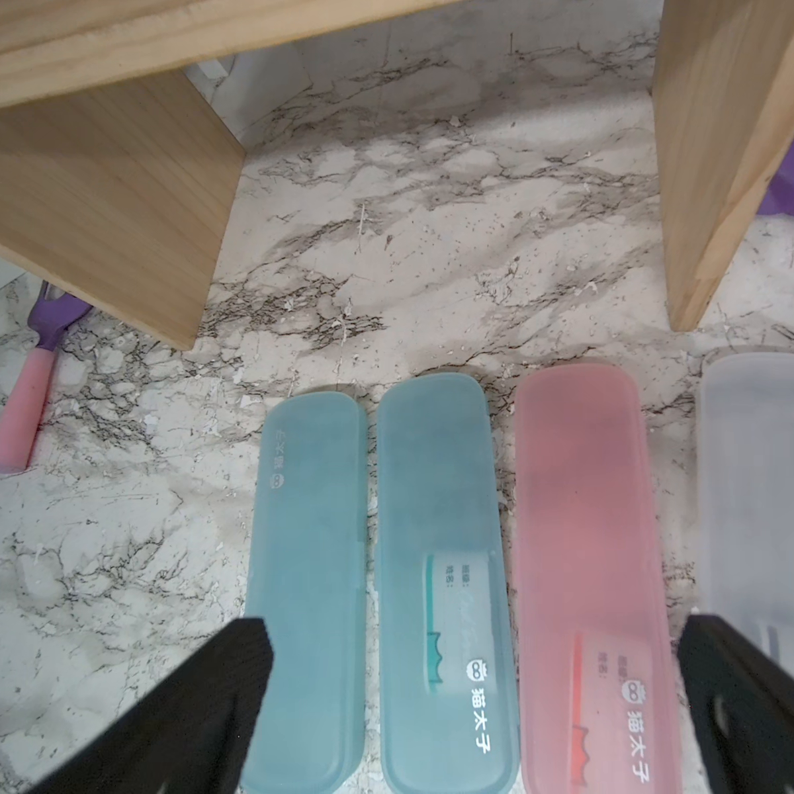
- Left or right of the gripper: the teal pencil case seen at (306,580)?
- Left.
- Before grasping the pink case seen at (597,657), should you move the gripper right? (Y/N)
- Y.
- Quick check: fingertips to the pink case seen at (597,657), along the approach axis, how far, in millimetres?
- 86 millimetres.
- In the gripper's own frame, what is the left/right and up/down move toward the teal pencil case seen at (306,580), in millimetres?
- 98 millimetres to the left, 133 millimetres down.
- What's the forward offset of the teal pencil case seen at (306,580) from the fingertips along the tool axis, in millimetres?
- 136 millimetres.
